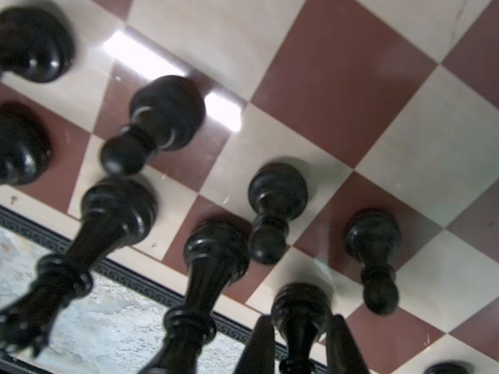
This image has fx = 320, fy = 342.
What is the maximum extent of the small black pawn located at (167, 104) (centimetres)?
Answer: 2.5
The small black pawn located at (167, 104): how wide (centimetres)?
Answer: 1.4
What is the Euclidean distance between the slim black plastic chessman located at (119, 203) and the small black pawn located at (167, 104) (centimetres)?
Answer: 3.2
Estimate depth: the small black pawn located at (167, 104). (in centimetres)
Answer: 7.3
